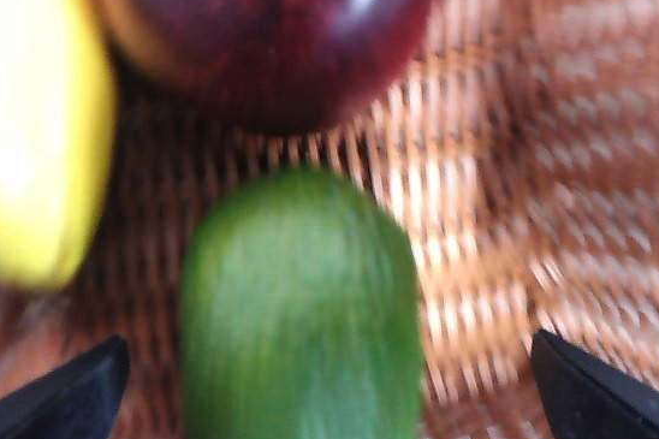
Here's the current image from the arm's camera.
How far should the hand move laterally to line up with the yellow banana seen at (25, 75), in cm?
Left 5.8 cm
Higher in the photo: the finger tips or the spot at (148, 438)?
The finger tips
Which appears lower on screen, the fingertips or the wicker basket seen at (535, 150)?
The fingertips
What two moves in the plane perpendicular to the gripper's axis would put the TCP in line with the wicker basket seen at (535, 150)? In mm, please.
Right 53 mm, then up 37 mm
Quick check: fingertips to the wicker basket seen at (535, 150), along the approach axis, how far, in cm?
3.7 cm
